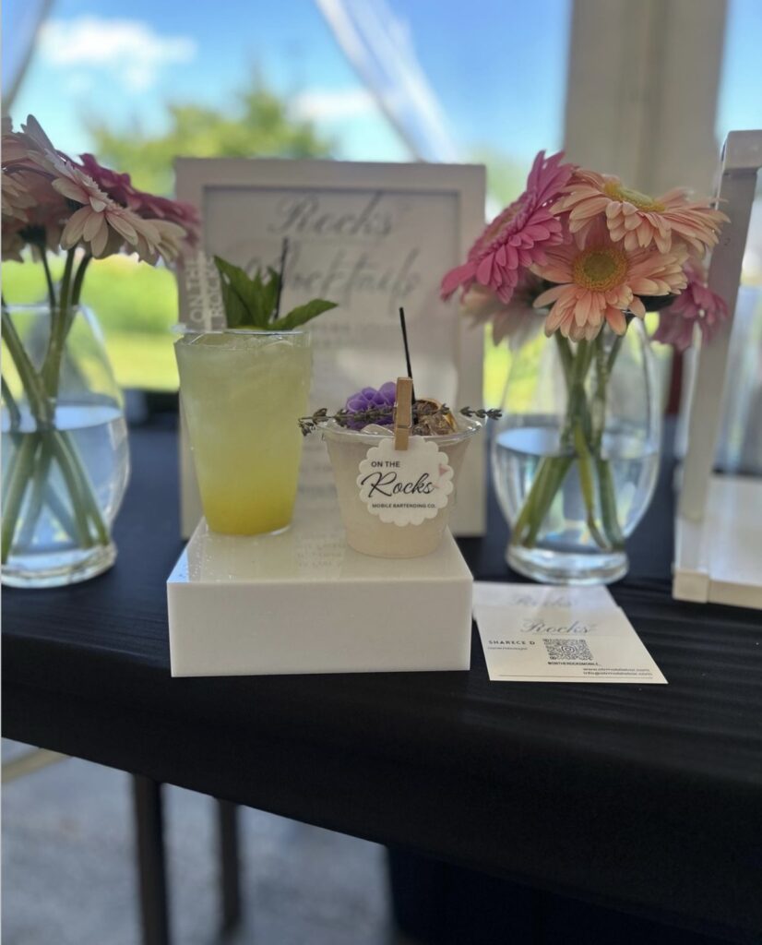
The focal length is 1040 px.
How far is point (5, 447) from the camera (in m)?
0.61
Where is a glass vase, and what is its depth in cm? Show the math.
Position in the image: (577, 455)
Edge pixels: (558, 581), (605, 326)
Size in the image = √((605 − 558)² + (581 − 326)²) = 259 px
Actual size ≈ 16.0 cm
Depth = focal length × actual size ÷ size in the image = 1040 × 16.0 ÷ 259 = 64.2 cm
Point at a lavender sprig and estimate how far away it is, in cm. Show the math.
Position in the image: (386, 415)
Edge pixels: (298, 421), (500, 411)
Size in the image = √((500 − 298)² + (421 − 411)²) = 202 px
Actual size ≈ 10.6 cm
Depth = focal length × actual size ÷ size in the image = 1040 × 10.6 ÷ 202 = 54.6 cm
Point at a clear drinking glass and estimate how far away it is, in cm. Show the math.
Position in the image: (244, 423)
Edge pixels: (243, 331), (248, 534)
Size in the image = √((248 − 243)² + (534 − 331)²) = 203 px
Actual size ≈ 11.0 cm
Depth = focal length × actual size ÷ size in the image = 1040 × 11.0 ÷ 203 = 56.4 cm
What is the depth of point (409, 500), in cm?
53.7
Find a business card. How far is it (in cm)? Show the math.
Position in the image: (563, 645)
Edge pixels: (480, 634), (651, 659)
Size in the image = √((651 − 480)² + (659 − 634)²) = 173 px
Actual size ≈ 9.3 cm
Depth = focal length × actual size ÷ size in the image = 1040 × 9.3 ÷ 173 = 55.9 cm
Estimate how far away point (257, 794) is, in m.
0.53
